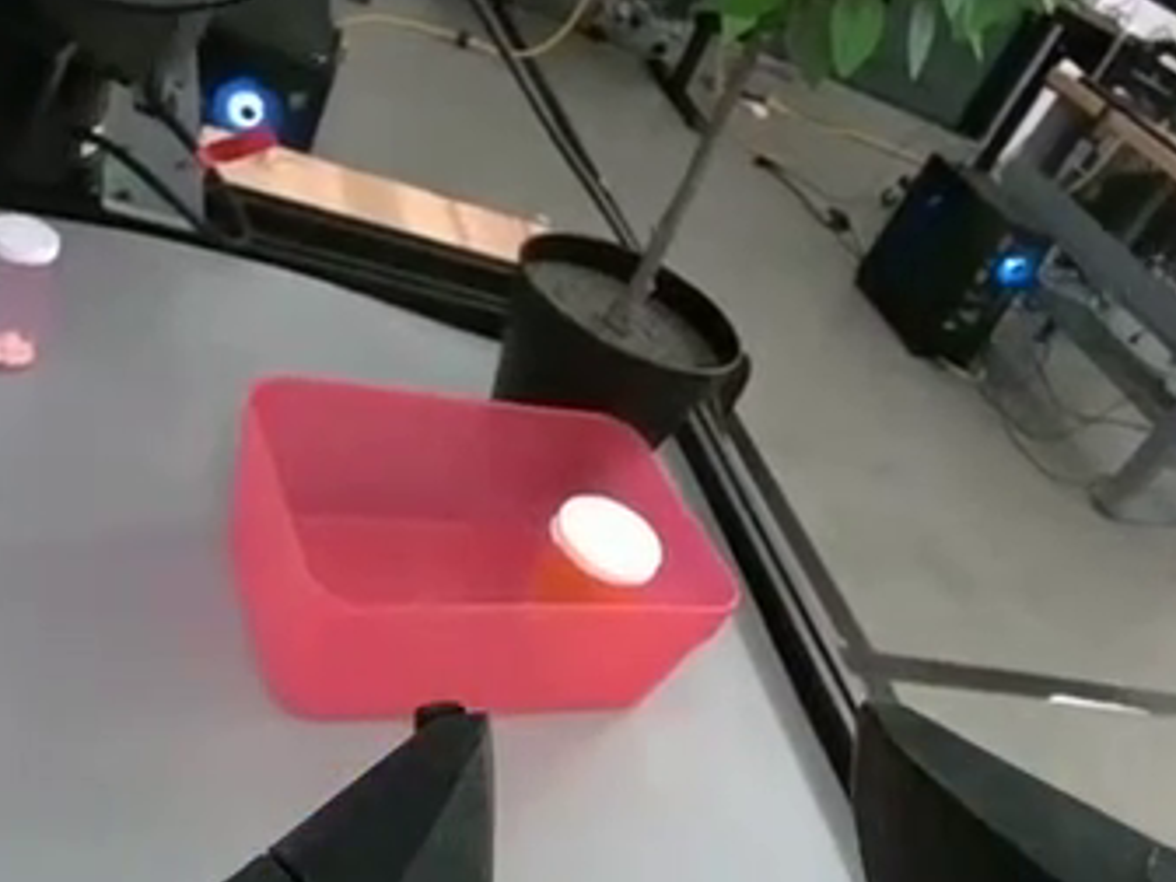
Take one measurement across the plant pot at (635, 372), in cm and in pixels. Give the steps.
Actual size ~ 11.4 cm
Edge pixels: (510, 308), (742, 375)
Size in pixels = sqrt((742 - 510)**2 + (375 - 308)**2) = 241 px
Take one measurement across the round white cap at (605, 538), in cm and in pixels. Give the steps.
Actual size ~ 4.4 cm
Edge pixels: (564, 502), (648, 576)
Size in pixels = sqrt((648 - 564)**2 + (576 - 502)**2) = 112 px
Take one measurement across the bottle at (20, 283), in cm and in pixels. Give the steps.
Actual size ~ 6.6 cm
Edge pixels: (16, 370), (25, 213)
Size in pixels = sqrt((25 - 16)**2 + (370 - 213)**2) = 157 px
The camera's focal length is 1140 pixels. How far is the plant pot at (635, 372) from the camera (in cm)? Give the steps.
Distance = focal length * actual size / size in pixels = 1140 * 11.4 / 241 = 53.9 cm
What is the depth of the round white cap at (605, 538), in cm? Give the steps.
Distance = focal length * actual size / size in pixels = 1140 * 4.4 / 112 = 44.8 cm
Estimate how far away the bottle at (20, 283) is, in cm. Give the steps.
Distance = focal length * actual size / size in pixels = 1140 * 6.6 / 157 = 47.9 cm
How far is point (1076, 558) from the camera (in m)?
2.86
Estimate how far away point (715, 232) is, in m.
3.56
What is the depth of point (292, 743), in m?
0.39
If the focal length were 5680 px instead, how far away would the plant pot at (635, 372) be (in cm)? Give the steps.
Distance = focal length * actual size / size in pixels = 5680 * 11.4 / 241 = 268.7 cm
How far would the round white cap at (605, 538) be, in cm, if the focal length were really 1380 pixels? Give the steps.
Distance = focal length * actual size / size in pixels = 1380 * 4.4 / 112 = 54.2 cm
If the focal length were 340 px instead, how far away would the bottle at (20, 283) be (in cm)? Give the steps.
Distance = focal length * actual size / size in pixels = 340 * 6.6 / 157 = 14.3 cm
